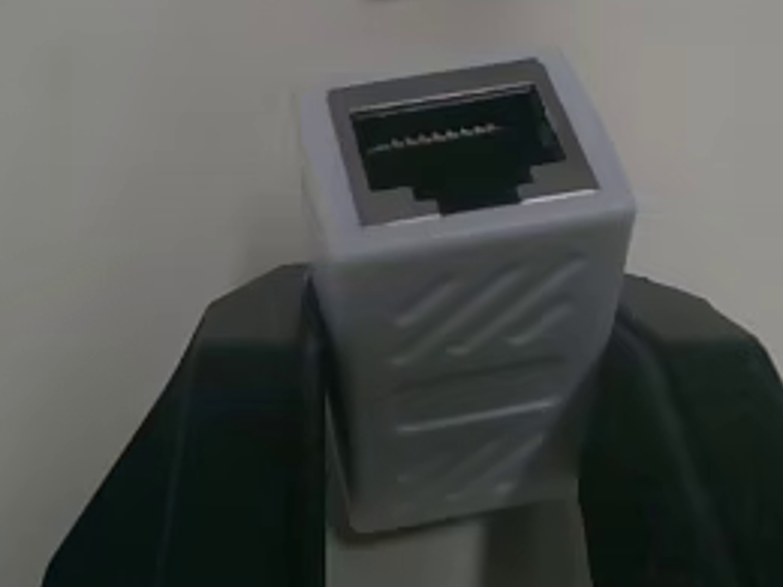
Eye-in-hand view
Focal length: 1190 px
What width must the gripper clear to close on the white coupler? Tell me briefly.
Approximately 0.020m.
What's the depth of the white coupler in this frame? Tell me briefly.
0.079m or so.
